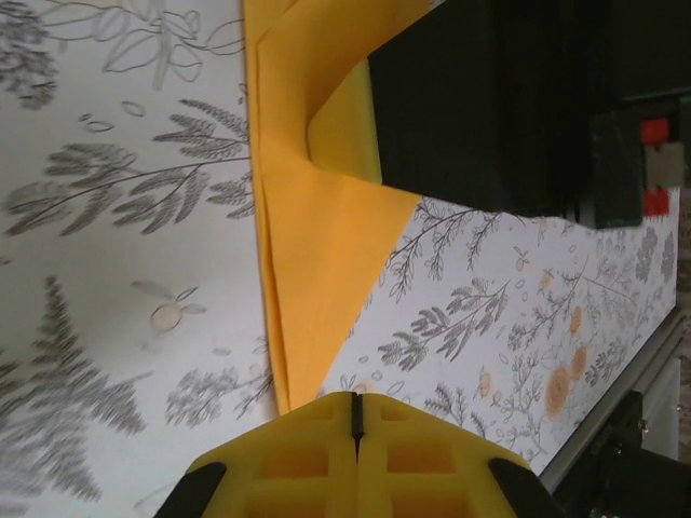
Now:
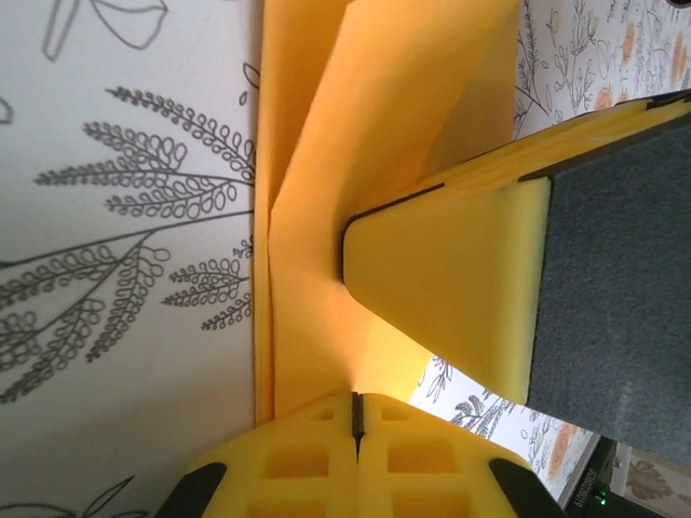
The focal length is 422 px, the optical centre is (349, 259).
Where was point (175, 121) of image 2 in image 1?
[208, 112]
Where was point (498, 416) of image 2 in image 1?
[467, 332]
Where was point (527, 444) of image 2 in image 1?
[509, 370]
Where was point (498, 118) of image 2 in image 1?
hidden
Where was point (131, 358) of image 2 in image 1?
[193, 225]
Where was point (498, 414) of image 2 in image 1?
[467, 331]
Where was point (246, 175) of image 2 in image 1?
[245, 139]
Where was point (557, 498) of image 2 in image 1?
[565, 439]
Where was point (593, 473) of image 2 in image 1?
[611, 428]
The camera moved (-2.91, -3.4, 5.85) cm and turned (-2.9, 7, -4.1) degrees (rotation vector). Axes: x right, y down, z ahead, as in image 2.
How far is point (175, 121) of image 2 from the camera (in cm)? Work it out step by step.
In image 1: (208, 112)
Lens distortion: small
Without the rotation = (208, 112) rotated by (2.9, -7, 4.1) degrees = (157, 67)
Parallax in y = 67 - 121 = -54 px
Pixels from centre = 67 - 259 = -192 px
Depth = (focal length × move down - pixels from centre × move ahead) / parallax = (422 × (-3.4) - (-192) × 5.85) / (-54) = (-1434.8 - (-1123.2)) / (-54) = -311.6 / (-54) = 5.8 cm
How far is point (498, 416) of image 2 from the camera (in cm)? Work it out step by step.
In image 1: (467, 332)
Lens distortion: small
Without the rotation = (467, 332) rotated by (2.9, -7, 4.1) degrees = (408, 315)
Parallax in y = 315 - 416 = -101 px
Pixels from centre = 315 - 259 = 56 px
Depth = (focal length × move down - pixels from centre × move ahead) / parallax = (422 × (-3.4) - 56 × 5.85) / (-101) = (-1434.8 - 327.6) / (-101) = -1762.4 / (-101) = 17.4 cm
